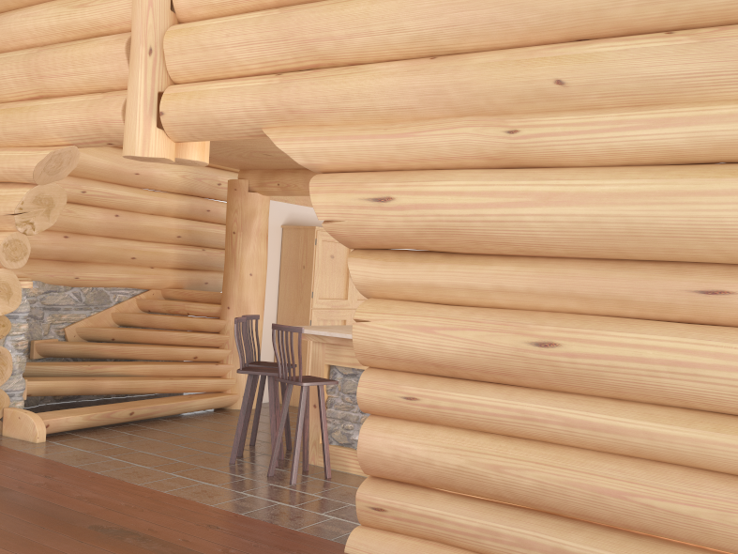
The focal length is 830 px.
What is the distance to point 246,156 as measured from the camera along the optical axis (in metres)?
9.43

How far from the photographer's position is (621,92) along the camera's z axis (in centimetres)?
450

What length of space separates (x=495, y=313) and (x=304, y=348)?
637 centimetres

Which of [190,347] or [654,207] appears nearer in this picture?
[654,207]

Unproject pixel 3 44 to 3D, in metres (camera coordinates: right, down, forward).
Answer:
(-3.47, -2.20, 8.07)

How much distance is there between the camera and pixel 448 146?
512cm

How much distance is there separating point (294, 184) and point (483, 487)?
6.04m

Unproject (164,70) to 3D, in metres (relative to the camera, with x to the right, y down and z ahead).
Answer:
(-1.61, -1.62, 6.66)

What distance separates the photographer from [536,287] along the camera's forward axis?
188 inches

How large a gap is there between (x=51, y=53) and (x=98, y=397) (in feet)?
15.8

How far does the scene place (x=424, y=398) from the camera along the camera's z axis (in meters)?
5.09

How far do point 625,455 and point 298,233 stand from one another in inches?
286

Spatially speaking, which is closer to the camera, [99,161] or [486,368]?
[486,368]

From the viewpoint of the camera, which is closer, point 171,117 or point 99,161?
point 171,117

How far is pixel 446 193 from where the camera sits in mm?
5012

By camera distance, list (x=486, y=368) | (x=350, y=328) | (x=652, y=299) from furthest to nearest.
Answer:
(x=350, y=328), (x=486, y=368), (x=652, y=299)

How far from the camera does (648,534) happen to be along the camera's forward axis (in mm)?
4434

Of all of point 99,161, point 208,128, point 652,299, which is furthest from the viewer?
point 99,161

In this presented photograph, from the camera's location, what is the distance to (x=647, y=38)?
176 inches

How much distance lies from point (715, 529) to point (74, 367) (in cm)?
738

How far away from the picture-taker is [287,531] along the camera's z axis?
563 centimetres

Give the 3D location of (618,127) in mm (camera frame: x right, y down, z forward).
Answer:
(1352, -810, 4498)

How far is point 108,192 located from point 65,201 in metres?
2.36
